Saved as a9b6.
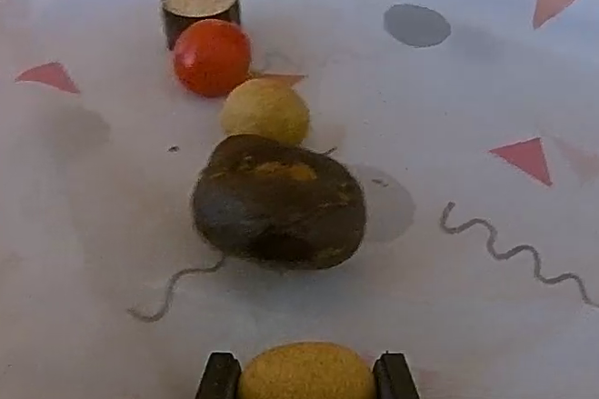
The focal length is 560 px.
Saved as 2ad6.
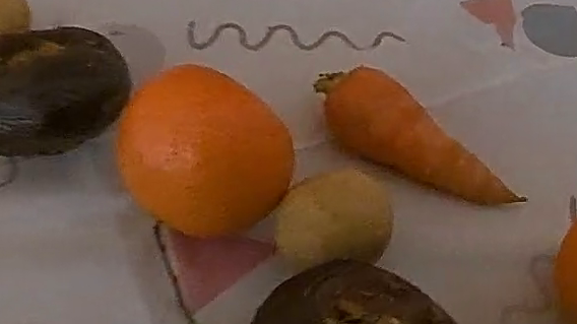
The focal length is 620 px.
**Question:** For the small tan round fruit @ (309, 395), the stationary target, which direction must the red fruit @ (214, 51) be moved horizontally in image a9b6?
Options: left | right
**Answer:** right

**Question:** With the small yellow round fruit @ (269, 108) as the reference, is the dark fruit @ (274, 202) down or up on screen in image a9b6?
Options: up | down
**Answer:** down

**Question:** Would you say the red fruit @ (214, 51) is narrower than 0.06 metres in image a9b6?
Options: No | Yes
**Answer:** Yes

